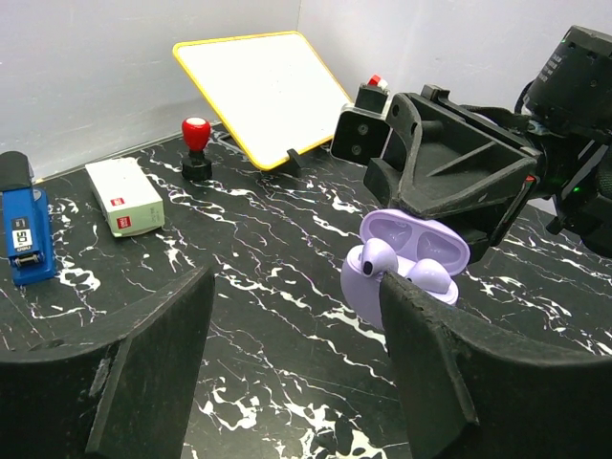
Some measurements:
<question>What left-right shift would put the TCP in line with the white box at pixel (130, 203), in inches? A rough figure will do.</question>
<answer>left: 7 inches</answer>
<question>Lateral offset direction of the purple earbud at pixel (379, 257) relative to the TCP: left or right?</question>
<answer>right</answer>
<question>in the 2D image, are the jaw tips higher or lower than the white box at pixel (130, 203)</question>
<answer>lower</answer>
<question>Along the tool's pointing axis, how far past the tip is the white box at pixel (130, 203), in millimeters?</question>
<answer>about 187 millimeters</answer>
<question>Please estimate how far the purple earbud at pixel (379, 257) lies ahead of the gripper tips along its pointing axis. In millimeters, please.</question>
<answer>about 8 millimeters</answer>
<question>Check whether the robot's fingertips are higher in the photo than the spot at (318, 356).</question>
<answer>yes</answer>
